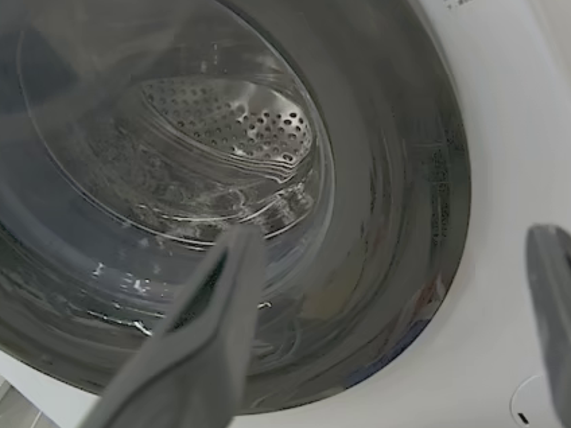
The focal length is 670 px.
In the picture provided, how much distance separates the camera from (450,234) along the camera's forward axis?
454 mm

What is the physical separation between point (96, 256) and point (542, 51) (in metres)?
0.431

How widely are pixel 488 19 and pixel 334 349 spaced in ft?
0.926

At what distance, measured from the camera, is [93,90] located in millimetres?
546

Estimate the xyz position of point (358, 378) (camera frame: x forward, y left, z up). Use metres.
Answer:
(0.549, -0.060, -0.136)

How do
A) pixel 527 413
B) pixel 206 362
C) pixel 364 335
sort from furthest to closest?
pixel 527 413, pixel 364 335, pixel 206 362

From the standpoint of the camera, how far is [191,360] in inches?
3.36

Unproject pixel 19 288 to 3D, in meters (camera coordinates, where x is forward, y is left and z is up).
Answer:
(0.609, 0.226, -0.064)

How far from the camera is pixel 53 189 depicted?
2.036 ft

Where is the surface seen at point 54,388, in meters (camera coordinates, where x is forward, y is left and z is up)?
(0.704, 0.228, -0.174)

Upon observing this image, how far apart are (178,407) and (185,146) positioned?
499 mm

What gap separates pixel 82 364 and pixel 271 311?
189 millimetres

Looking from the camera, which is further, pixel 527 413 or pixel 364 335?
pixel 527 413

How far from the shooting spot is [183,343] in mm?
87

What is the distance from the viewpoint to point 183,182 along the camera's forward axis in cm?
59.2

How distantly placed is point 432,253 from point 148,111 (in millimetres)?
254

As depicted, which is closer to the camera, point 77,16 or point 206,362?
point 206,362

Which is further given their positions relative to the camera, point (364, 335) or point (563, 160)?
point (364, 335)

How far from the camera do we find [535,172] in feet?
1.503

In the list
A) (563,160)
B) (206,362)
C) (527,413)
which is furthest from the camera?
(527,413)

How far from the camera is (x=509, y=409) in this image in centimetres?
60.3

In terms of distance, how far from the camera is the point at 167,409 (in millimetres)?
80

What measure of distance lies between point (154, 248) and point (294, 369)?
17.7cm
